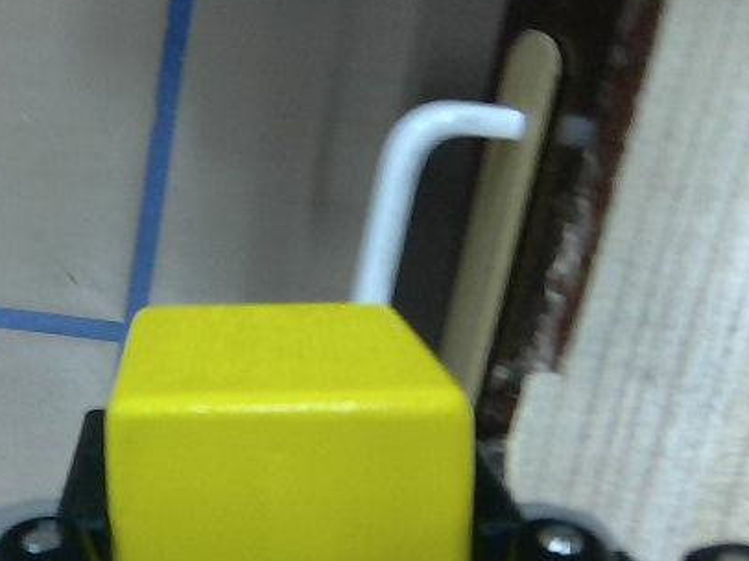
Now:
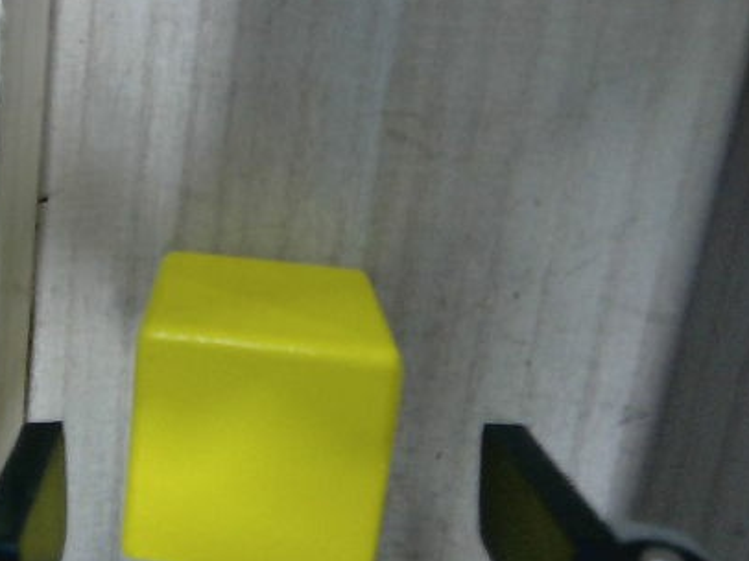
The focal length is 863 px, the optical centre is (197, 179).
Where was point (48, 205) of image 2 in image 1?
hidden
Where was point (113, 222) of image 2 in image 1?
hidden
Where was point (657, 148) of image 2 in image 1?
out of view
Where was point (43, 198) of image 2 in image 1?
hidden
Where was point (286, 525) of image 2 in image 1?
out of view
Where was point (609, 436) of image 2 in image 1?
out of view
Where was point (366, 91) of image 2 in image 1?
out of view
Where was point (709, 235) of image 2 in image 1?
out of view
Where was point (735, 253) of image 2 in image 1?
out of view
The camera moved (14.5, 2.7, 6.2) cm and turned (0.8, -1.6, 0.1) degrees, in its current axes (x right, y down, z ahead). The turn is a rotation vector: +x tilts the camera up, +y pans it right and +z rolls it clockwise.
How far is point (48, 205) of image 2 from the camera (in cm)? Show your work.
In image 1: hidden, so can't triangulate
Depth ≈ 20.1 cm
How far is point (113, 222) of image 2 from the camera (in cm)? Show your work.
In image 1: hidden, so can't triangulate
Depth ≈ 20.2 cm
